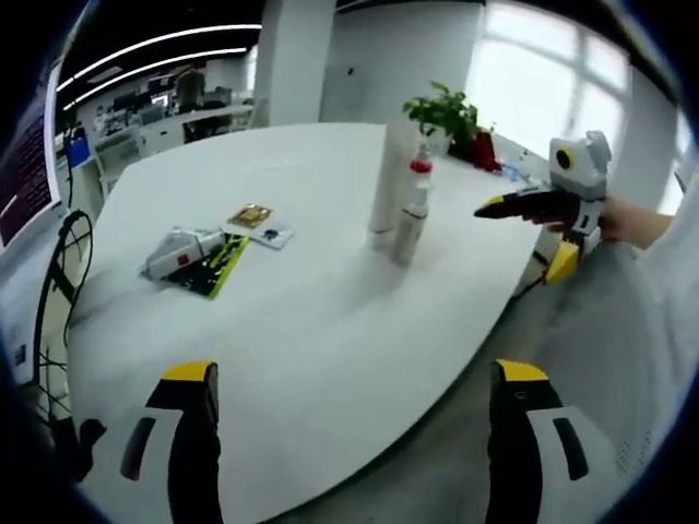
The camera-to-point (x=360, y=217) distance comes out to 16.1 inches.
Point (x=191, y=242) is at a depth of 10.0 inches.
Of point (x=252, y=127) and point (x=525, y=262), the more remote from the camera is point (x=252, y=127).
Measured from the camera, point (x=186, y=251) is 9.7 inches away.
